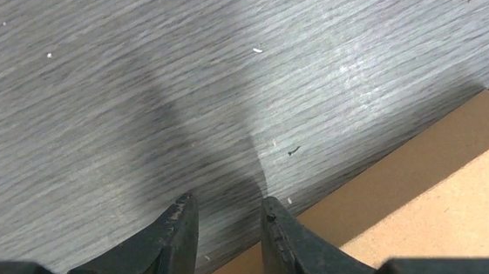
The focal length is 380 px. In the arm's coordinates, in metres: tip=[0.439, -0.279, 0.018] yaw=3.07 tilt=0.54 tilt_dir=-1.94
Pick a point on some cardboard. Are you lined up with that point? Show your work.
Cardboard: at (477, 192)
Spot straight below the gripper: (228, 201)
Error right in the picture: about 0.085 m
Error up in the picture: about 0.010 m
Picture right, in the arm's axes = (cos(yaw), sin(yaw)) = (cos(3.07), sin(3.07)) = (-0.997, 0.072)
Picture up, in the arm's axes = (-sin(yaw), cos(yaw)) = (-0.072, -0.997)
Move = error right * picture right + error up * picture up = 0.085 * (-0.997, 0.072) + 0.010 * (-0.072, -0.997) = (-0.085, -0.004) m
New position = tip + move = (0.439, -0.279) + (-0.085, -0.004) = (0.354, -0.283) m
Length of the move = sqrt((-0.085)^2 + (-0.004)^2) = 0.085 m
Lined up (within 0.02 m)? 0.085 >= 0.02, so no
